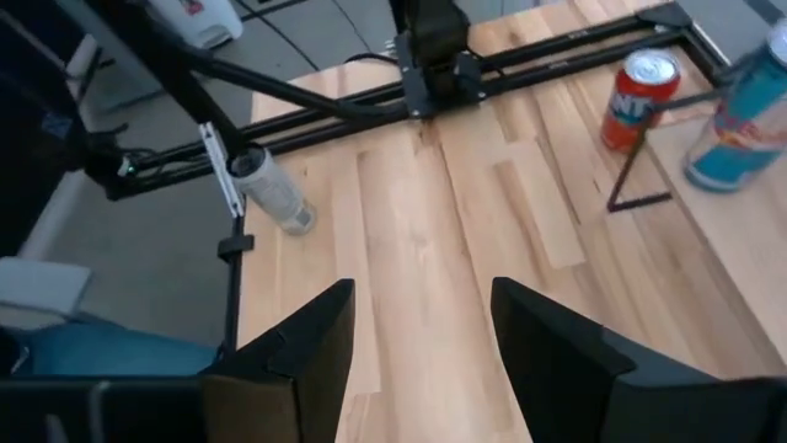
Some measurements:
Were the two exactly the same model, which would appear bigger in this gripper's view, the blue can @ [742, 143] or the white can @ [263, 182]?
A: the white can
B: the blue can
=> B
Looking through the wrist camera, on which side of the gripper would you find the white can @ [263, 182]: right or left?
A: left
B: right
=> A
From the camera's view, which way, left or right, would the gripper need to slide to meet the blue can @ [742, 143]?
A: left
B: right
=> B
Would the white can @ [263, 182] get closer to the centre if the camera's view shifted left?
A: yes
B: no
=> A
